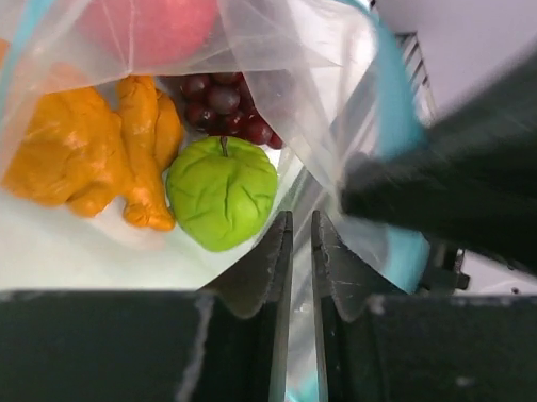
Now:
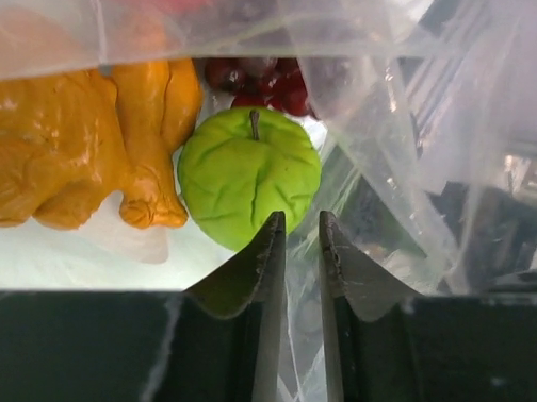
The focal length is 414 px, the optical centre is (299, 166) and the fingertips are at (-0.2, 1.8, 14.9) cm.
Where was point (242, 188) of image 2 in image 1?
[216, 189]
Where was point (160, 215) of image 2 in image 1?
[154, 217]
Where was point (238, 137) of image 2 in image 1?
[212, 155]
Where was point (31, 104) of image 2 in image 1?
[69, 121]
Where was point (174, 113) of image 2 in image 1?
[163, 141]
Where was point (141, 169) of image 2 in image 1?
[139, 180]
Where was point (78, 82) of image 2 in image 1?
[97, 110]
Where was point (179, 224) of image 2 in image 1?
[168, 228]
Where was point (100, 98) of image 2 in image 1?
[111, 123]
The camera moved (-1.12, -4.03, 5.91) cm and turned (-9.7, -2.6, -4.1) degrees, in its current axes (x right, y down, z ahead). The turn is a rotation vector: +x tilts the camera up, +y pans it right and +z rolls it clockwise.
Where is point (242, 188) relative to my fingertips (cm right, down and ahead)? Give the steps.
Match in image 1: (216, 189)
Lens distortion: small
With the camera's turn undone = (216, 189) rotated by (9.7, 2.6, 4.1) degrees = (236, 113)
Shift in y = 113 − 188 = -75 px
Pixels from centre = 113 − 166 = -53 px
Depth = (focal length × move down − pixels from centre × move ahead) / shift = (414 × (-4.03) − (-53) × 5.91) / (-75) = (-1668.42 − (-313.23)) / (-75) = -1355.19 / (-75) = 18.1 cm
Right of the camera = (x − centre x) × depth / focal length = (242 − 299) × 18.1 / 414 = -2.5 cm
Down from the camera = (y − centre y) × depth / focal length = (188 − 166) × 18.1 / 414 = 1.0 cm
From the fingertips = (right, down, depth) − fingertips = (-2.5, 1.0, 18.1) − (-0.2, 1.8, 14.9) = (-2.3, -0.8, 3.2) cm
Between the fingers? no
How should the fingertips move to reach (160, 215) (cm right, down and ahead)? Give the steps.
Match in image 1: (154, 217)
Lens distortion: small
With the camera's turn undone = (154, 217) rotated by (9.7, 2.6, 4.1) degrees = (175, 137)
Shift in y = 137 − 215 = -78 px
Pixels from centre = 137 − 166 = -29 px
Depth = (focal length × move down − pixels from centre × move ahead) / shift = (414 × (-4.03) − (-29) × 5.91) / (-78) = (-1668.42 − (-171.39)) / (-78) = -1497.03 / (-78) = 19.2 cm
Right of the camera = (x − centre x) × depth / focal length = (160 − 299) × 19.2 / 414 = -6.4 cm
Down from the camera = (y − centre y) × depth / focal length = (215 − 166) × 19.2 / 414 = 2.3 cm
From the fingertips = (right, down, depth) − fingertips = (-6.4, 2.3, 19.2) − (-0.2, 1.8, 14.9) = (-6.2, 0.5, 4.3) cm
Between the fingers? no
